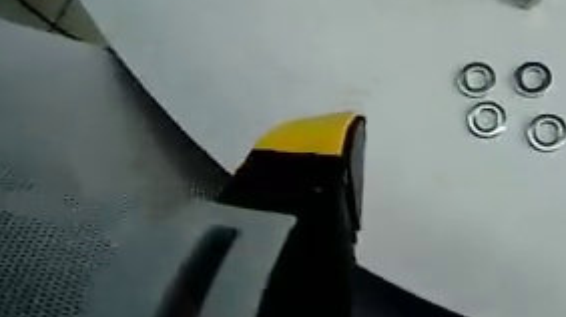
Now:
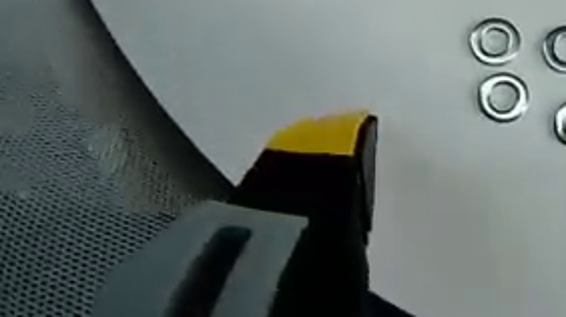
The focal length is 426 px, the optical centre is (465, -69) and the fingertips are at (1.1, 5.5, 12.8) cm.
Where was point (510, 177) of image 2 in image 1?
[497, 178]
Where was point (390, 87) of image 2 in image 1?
[396, 121]
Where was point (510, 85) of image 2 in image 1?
[491, 110]
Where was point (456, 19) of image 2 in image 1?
[444, 66]
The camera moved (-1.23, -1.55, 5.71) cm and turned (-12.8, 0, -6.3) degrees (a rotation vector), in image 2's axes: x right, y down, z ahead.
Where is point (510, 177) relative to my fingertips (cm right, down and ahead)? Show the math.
Match in image 1: (497, 178)
Lens distortion: significant, but it mostly cancels in the depth
With the camera's turn undone = (497, 178) rotated by (12.8, 0, 6.3) degrees = (474, 66)
Disparity in y = 66 - 177 = -111 px
Pixels from centre = 66 - (-69) = 135 px
Depth = (focal length × move down - pixels from centre × move ahead) / disparity = (426 × (-1.55) - 135 × 5.71) / (-111) = (-660.3 - 770.85) / (-111) = -1431.15 / (-111) = 12.9 cm
Right of the camera ≈ 1.6 cm
Down from the camera ≈ 8.5 cm
Offset = (right, down, depth) - fingertips = (1.6, 8.5, 12.9) - (1.1, 5.5, 12.8) = (0.5, 3.0, 0.1) cm
Would closing now pinch that exact spot? no
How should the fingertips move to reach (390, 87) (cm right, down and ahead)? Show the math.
Match in image 1: (396, 121)
Lens distortion: too large to triangulate
Depth ≈ 16.0 cm
Right of the camera ≈ -3.0 cm
Down from the camera ≈ 6.2 cm
Offset = (right, down, depth) - fingertips = (-3.0, 6.2, 16.0) - (1.1, 5.5, 12.8) = (-4.1, 0.7, 3.2) cm
Would closing now pinch that exact spot? no
